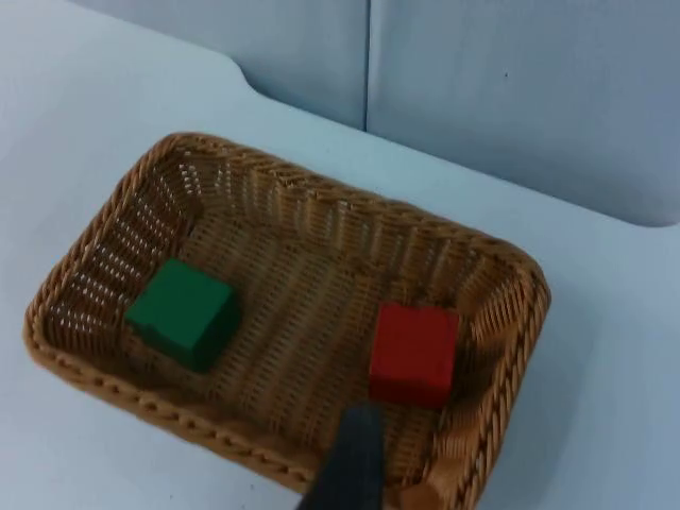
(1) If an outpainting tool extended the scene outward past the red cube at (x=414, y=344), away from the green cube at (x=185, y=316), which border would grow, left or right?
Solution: Right.
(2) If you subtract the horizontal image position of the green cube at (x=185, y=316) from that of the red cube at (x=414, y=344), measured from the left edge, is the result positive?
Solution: Yes.
